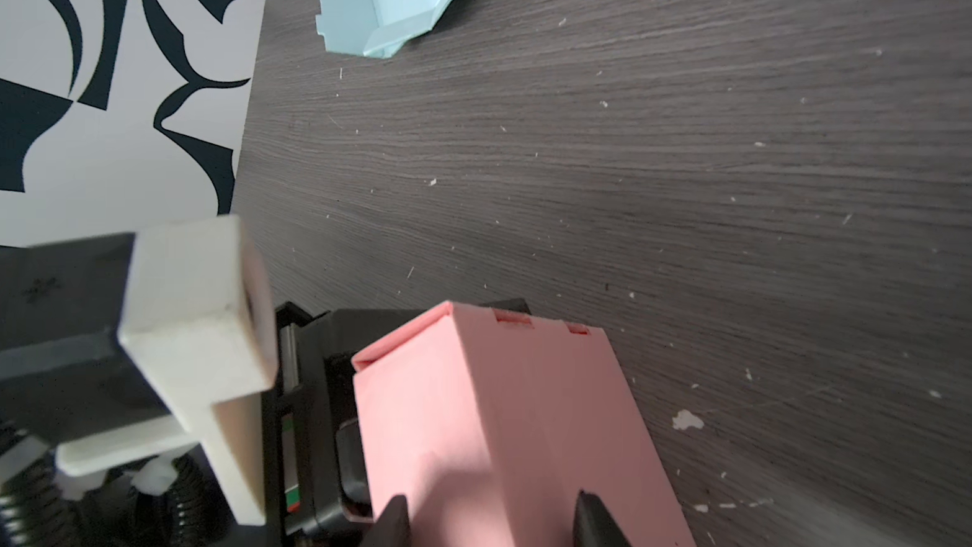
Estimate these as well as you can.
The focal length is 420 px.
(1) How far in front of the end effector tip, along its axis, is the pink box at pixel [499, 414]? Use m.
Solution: 0.013 metres.
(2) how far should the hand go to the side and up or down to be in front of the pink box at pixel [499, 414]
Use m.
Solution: Left by 0.001 metres, up by 0.016 metres.
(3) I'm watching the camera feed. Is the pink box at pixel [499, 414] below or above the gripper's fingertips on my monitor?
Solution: Above.
